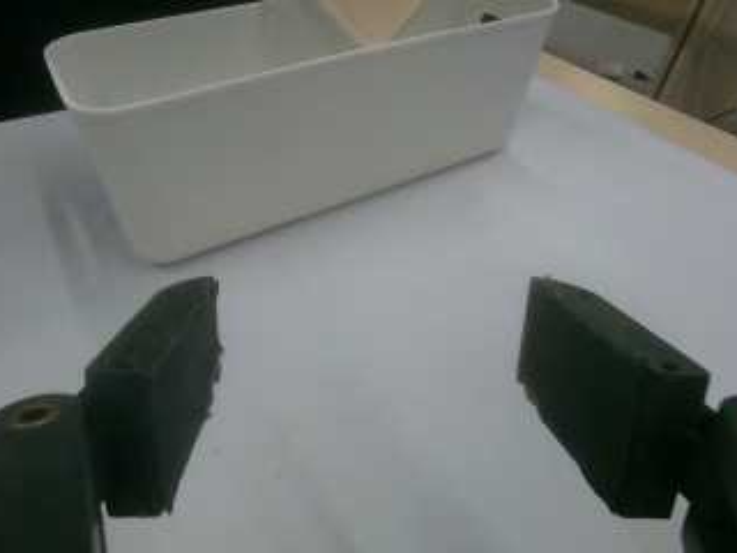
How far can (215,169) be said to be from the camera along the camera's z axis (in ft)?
0.766

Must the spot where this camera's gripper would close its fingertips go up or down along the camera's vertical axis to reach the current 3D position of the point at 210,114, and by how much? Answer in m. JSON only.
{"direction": "up", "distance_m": 0.078}

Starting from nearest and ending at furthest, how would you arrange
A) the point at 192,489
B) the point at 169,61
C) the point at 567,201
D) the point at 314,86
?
the point at 192,489 < the point at 314,86 < the point at 169,61 < the point at 567,201

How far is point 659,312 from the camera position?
0.259 meters

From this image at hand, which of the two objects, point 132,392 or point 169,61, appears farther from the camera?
point 169,61

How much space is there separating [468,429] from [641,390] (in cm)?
14.3

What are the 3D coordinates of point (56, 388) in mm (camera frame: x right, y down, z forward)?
(-135, 48, 205)

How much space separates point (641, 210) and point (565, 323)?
0.268m

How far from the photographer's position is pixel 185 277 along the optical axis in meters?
0.255

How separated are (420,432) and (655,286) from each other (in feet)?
0.506

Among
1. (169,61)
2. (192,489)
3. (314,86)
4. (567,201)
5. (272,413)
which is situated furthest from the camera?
(567,201)

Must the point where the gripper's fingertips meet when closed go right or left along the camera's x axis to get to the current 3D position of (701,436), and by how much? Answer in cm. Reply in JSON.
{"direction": "right", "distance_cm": 4.5}

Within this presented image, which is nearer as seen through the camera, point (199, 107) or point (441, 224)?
point (199, 107)

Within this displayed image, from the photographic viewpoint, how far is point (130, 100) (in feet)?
0.897

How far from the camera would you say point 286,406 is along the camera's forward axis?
208mm

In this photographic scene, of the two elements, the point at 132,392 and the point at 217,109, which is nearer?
the point at 132,392

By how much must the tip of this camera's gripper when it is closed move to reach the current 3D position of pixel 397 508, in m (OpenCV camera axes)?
(0.011, 0.077, 0.070)

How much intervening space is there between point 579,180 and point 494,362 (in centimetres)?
16.7

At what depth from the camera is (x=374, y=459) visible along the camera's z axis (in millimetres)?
194

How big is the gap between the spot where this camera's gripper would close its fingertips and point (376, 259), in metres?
0.162

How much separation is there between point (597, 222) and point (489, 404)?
15.1 cm

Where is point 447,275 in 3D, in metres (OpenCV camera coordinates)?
(0.041, -0.001, 0.268)

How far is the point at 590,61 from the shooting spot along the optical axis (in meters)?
2.157

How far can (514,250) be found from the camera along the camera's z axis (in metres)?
0.285

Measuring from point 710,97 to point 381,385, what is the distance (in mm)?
1918

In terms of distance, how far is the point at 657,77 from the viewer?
1527mm

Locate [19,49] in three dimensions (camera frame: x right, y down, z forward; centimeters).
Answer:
(-32.3, -21.0, 43.4)
